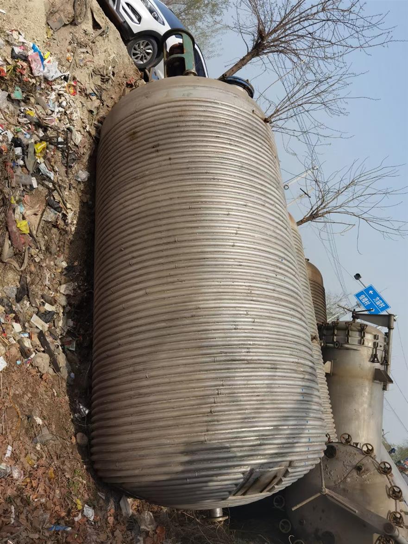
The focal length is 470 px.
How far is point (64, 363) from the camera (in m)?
3.400
